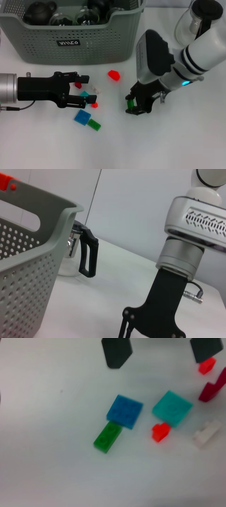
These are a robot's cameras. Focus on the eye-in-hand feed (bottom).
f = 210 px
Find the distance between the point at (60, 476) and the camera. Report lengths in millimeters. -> 217 millimeters
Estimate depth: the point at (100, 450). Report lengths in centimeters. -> 22.4 centimeters
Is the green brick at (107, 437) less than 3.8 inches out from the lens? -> nope
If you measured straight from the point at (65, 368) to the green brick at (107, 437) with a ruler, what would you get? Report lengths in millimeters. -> 119 millimeters
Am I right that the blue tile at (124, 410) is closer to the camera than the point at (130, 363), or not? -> yep
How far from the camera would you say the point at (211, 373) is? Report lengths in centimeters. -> 27.0 centimeters
